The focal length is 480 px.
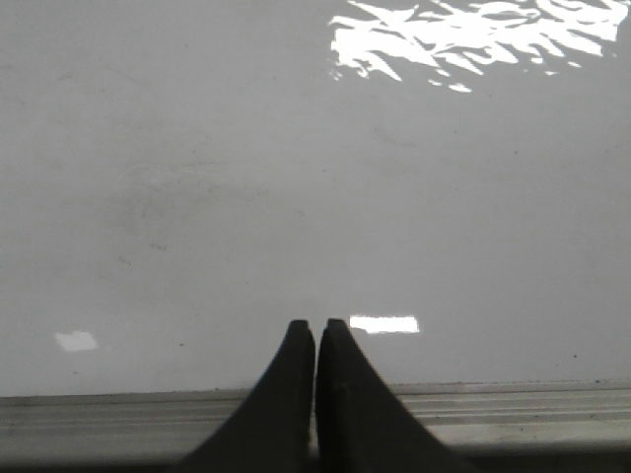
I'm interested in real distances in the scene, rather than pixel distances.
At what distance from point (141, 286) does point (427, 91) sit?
121 millimetres

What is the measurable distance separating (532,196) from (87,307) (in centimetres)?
15.8

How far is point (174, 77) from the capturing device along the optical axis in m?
0.175

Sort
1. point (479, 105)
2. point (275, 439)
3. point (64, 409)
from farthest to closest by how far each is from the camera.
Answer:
point (479, 105) > point (64, 409) > point (275, 439)

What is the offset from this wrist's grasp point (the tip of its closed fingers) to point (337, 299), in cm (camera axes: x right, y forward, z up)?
(0.8, 5.0, 0.5)

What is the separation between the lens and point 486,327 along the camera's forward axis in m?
0.166

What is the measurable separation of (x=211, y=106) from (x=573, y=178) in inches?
5.11

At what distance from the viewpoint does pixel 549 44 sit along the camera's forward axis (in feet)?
0.581

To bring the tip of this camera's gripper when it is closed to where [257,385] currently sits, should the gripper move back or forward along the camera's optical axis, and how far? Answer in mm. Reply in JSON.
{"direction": "back", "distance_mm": 33}

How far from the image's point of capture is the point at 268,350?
16.4 cm

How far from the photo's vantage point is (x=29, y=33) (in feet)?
0.578

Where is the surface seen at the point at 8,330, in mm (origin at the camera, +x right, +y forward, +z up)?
(-102, 163, -38)

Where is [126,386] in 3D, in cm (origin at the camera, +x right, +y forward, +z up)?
(-6.3, 16.3, -5.6)

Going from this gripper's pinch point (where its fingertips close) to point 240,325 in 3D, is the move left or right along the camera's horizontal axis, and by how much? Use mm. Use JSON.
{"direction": "left", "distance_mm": 25}

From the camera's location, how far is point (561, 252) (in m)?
0.169

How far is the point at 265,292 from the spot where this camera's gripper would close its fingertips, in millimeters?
53

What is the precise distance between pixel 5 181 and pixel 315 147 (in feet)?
0.356

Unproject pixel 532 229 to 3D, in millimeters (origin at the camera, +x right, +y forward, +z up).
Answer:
(75, 170, -4)

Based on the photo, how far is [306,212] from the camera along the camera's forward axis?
0.170 m

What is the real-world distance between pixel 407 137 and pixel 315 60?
43 millimetres

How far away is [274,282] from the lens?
167 millimetres

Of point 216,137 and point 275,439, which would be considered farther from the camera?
point 216,137

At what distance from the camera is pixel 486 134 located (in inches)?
6.81

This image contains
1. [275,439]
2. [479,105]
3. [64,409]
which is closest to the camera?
[275,439]

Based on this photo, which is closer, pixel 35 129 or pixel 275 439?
pixel 275 439

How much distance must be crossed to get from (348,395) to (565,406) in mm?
113
